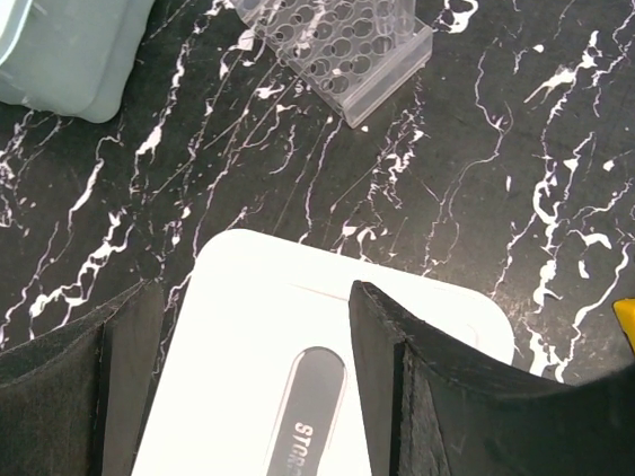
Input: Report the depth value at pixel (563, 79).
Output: 33.3 centimeters.
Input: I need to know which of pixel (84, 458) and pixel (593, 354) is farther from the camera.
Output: Pixel (593, 354).
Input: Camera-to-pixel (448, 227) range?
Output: 33.1 centimeters.
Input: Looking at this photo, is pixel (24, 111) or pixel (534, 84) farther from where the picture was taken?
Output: Pixel (24, 111).
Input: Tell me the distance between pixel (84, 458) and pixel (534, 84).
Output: 34.3 centimeters.
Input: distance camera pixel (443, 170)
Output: 33.8 centimeters.
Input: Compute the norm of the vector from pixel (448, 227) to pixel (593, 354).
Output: 11.3 centimeters.
